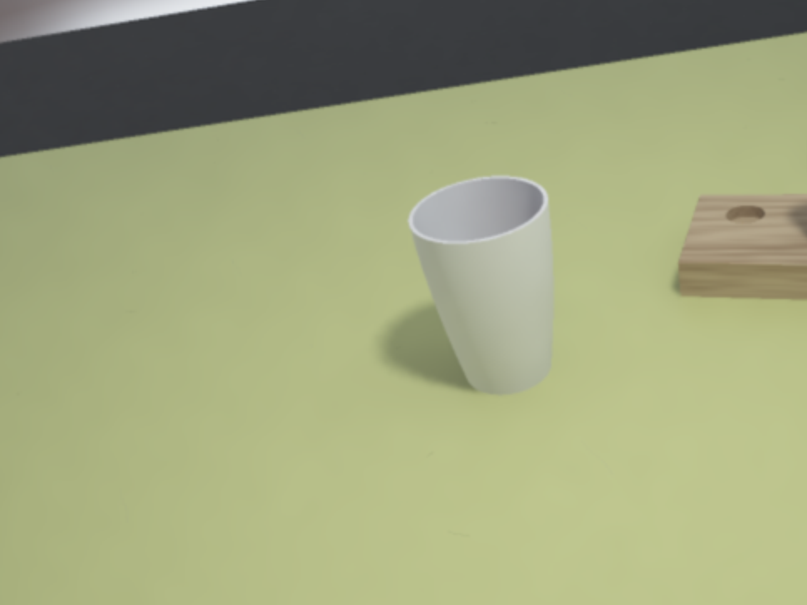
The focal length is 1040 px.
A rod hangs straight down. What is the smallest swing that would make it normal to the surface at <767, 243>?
0 deg
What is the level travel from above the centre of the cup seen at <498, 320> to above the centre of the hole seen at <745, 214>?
147 millimetres
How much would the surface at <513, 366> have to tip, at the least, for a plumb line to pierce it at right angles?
80 deg
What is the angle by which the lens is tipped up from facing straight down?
60 deg
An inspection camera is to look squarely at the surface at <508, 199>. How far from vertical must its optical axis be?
87 deg
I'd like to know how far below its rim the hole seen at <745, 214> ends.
7 millimetres
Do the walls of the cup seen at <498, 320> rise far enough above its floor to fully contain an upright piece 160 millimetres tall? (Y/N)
N
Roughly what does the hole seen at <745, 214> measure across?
19 millimetres
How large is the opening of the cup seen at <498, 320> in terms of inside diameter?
57 millimetres
